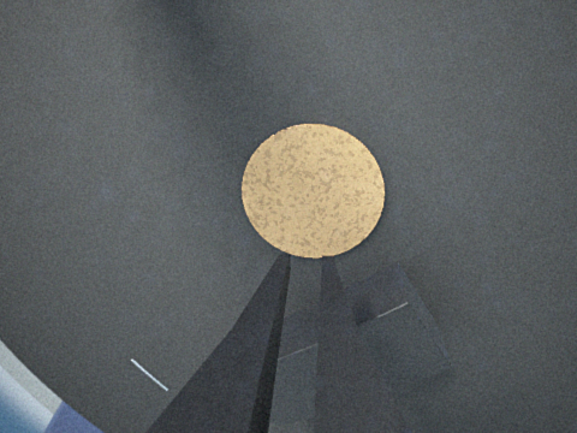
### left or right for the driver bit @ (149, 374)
left

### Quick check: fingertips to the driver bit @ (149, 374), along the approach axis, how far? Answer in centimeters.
approximately 5.5 cm

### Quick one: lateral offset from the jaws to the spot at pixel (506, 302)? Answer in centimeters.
16.1 cm to the right

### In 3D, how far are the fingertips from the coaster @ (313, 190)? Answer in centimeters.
approximately 5.5 cm

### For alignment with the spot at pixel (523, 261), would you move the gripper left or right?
right

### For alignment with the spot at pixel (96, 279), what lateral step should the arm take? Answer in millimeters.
200 mm to the left

